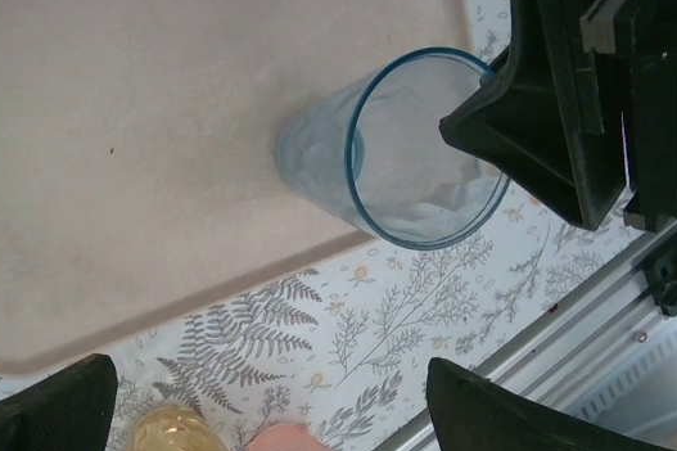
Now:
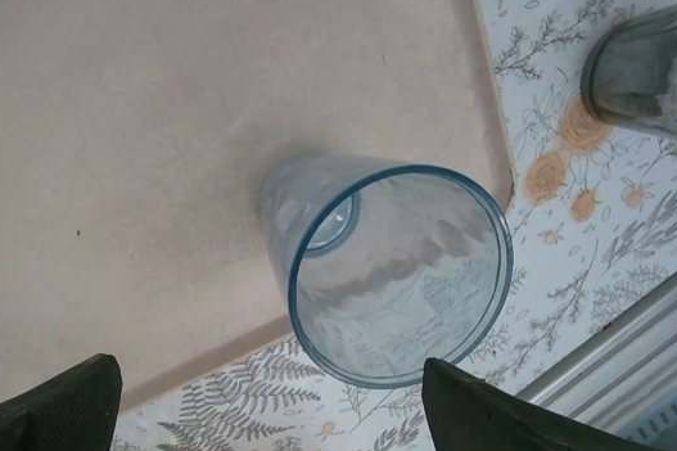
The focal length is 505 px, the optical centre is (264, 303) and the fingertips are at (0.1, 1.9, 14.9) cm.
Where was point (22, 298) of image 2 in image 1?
[46, 209]
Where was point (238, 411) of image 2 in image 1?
[235, 354]
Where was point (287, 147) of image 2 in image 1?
[305, 99]
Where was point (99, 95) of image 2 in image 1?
[150, 27]
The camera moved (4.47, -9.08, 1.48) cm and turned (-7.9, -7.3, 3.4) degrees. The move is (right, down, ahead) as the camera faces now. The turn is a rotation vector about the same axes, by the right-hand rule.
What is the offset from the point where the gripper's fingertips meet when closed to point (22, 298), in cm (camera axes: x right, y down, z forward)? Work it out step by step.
Match in image 1: (46, 209)
Lens distortion: small
Corrected for the turn = (46, 209) rotated by (7.9, 7.3, -3.4) degrees = (106, 152)
Shift in y = 152 - 298 = -146 px
Pixels from centre = 152 - 303 = -151 px
Depth = (focal length * move down - pixels from centre * move ahead) / shift = (505 * (-9.08) - (-151) * 1.48) / (-146) = (-4585.4 - (-223.48)) / (-146) = -4361.92 / (-146) = 29.9 cm
Right of the camera: about -14.5 cm
Down from the camera: about -0.3 cm
From the fingertips = (right, down, depth) - fingertips = (-14.5, -0.3, 29.9) - (0.1, 1.9, 14.9) = (-14.6, -2.2, 15.0) cm
Is that point where the fingertips would close? no
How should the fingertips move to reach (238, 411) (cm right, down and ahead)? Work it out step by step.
Match in image 1: (235, 354)
Lens distortion: small
Corrected for the turn = (235, 354) rotated by (7.9, 7.3, -3.4) degrees = (300, 284)
Shift in y = 284 - 411 = -127 px
Pixels from centre = 284 - 303 = -19 px
Depth = (focal length * move down - pixels from centre * move ahead) / shift = (505 * (-9.08) - (-19) * 1.48) / (-127) = (-4585.4 - (-28.12)) / (-127) = -4557.28 / (-127) = 35.9 cm
Right of the camera = (x - centre x) * depth / focal length = (238 - 264) * 35.9 / 505 = -1.8 cm
Down from the camera = (y - centre y) * depth / focal length = (411 - 303) * 35.9 / 505 = 7.7 cm
From the fingertips = (right, down, depth) - fingertips = (-1.8, 7.7, 35.9) - (0.1, 1.9, 14.9) = (-1.9, 5.8, 21.0) cm
Is that point where the fingertips would close? no
